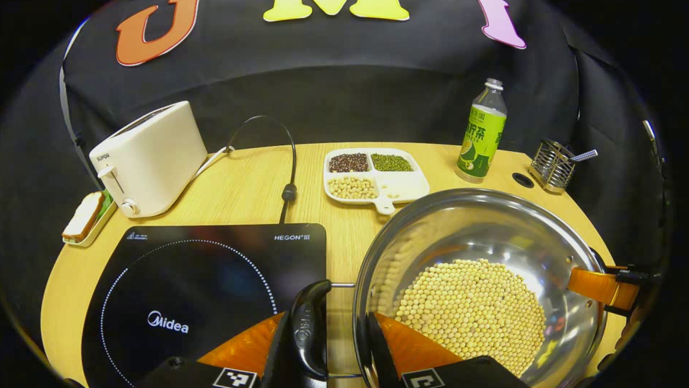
Question: How far does the induction cooktop at (193, 295) lie from the point of view of this shot, in centimetres? Use a full sentence.
Answer: The induction cooktop at (193, 295) has a depth from the camera of 14.5 cm.

Question: Estimate depth: the steel pot at (490, 230). Use centimetres. Use a full sentence.
Answer: The steel pot at (490, 230) lies at roughly 21.2 cm from the camera.

Question: Tell me whether point (334, 157) is closer to the camera than point (290, 108). Yes or no?
Answer: Yes

Question: So how far away from us is point (241, 148) in this picture, in centimetres? Use a full sentence.
Answer: Seen from the camera, point (241, 148) lies at a depth of 54.0 cm.

Question: Depth reading at point (430, 288), in centimetres? Use a full sentence.
Answer: From where the picture was taken, point (430, 288) is about 18.8 cm away.

Question: For my depth test, please say which of point (289, 173) and point (205, 110) is the farther object. Use a full sentence.
Answer: Between point (289, 173) and point (205, 110), the more distant from the lens is point (205, 110).

Question: What's the depth of point (202, 82) in this frame, in centimetres? Use a full sentence.
Answer: The z-distance from the camera to point (202, 82) is 42.2 cm.

